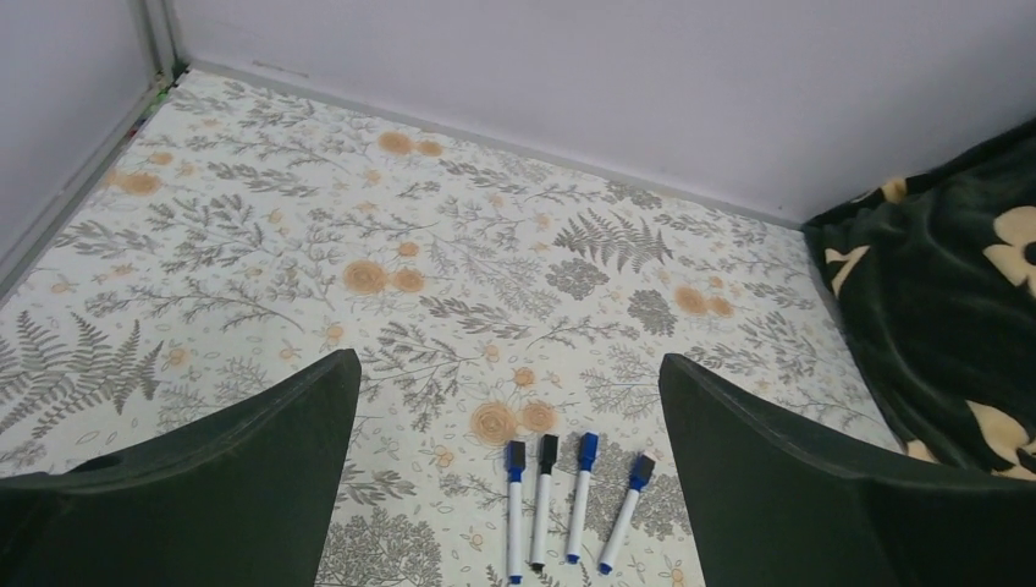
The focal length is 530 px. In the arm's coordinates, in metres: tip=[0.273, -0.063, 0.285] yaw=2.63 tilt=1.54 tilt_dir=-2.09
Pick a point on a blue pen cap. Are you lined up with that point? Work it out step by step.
Blue pen cap: pixel (516, 446)
Spot straight below the gripper: (403, 568)
Offset right in the image: about 0.077 m
Offset up in the image: about 0.092 m
Image right, in the arm's axes = (cos(yaw), sin(yaw)) = (cos(2.63), sin(2.63)) = (-0.872, 0.490)
Image up, in the arm's axes = (-sin(yaw), cos(yaw)) = (-0.490, -0.872)
Move = offset right * image right + offset up * image up = 0.077 * (-0.872, 0.490) + 0.092 * (-0.490, -0.872) = (-0.112, -0.042) m
New position = tip + move = (0.273, -0.063) + (-0.112, -0.042) = (0.161, -0.105) m
Distance to move = sqrt((-0.112)^2 + (-0.042)^2) = 0.120 m
Lined up (within 0.02 m)? 0.120 >= 0.02, so no
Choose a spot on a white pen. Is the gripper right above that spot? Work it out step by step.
White pen: pixel (645, 465)
Spot straight below the gripper: (403, 568)
Offset right in the image: about 0.192 m
Offset up in the image: about 0.091 m
Image right, in the arm's axes = (cos(yaw), sin(yaw)) = (cos(2.63), sin(2.63)) = (-0.872, 0.490)
Image up, in the arm's axes = (-sin(yaw), cos(yaw)) = (-0.490, -0.872)
Move = offset right * image right + offset up * image up = 0.192 * (-0.872, 0.490) + 0.091 * (-0.490, -0.872) = (-0.212, 0.015) m
New position = tip + move = (0.273, -0.063) + (-0.212, 0.015) = (0.061, -0.048) m
Distance to move = sqrt((-0.212)^2 + 0.015^2) = 0.213 m
Lined up (within 0.02 m)? 0.213 >= 0.02, so no
